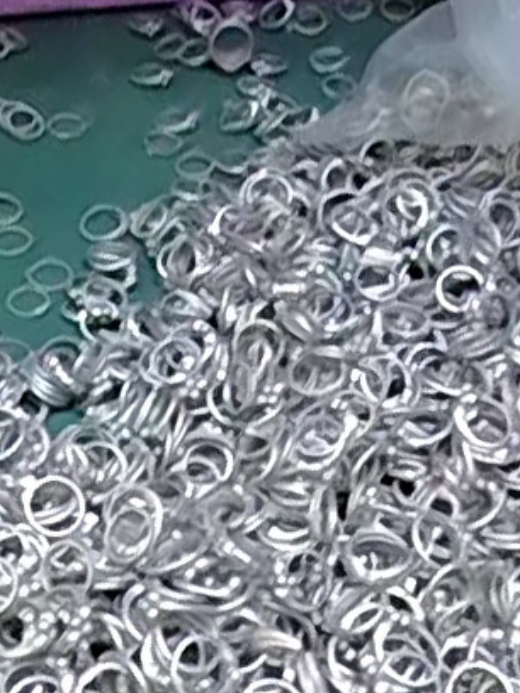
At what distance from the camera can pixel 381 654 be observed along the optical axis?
0.33 metres

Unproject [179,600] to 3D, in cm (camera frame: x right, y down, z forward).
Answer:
(-2.5, 7.8, 32.4)

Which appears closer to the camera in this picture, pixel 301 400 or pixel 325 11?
pixel 301 400

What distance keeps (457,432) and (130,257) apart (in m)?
0.17

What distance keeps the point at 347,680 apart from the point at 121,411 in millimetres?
130

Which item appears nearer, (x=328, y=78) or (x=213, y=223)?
(x=213, y=223)

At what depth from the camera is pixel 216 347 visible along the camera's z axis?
0.41 meters

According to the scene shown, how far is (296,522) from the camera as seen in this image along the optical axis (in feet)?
1.19

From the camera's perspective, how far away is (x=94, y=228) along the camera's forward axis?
0.50 m

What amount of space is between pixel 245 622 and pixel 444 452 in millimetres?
101

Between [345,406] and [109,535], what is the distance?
9.6cm

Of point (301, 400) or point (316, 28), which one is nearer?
point (301, 400)

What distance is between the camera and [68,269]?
0.47m

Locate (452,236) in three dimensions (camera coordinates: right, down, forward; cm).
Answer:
(8.2, -4.7, 46.7)

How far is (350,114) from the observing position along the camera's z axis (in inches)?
21.28

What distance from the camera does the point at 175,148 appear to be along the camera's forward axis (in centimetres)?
54.3

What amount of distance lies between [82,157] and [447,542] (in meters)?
0.28

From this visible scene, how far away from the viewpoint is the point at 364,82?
542 mm

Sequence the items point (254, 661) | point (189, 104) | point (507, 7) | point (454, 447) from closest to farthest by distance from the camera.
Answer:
point (254, 661), point (454, 447), point (507, 7), point (189, 104)

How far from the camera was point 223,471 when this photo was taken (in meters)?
0.39

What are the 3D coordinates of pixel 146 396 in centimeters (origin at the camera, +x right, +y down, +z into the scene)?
(-4.2, 1.9, 39.7)

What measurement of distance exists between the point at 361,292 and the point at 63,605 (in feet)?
0.63

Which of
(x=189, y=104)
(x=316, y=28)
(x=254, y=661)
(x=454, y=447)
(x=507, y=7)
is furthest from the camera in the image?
(x=316, y=28)
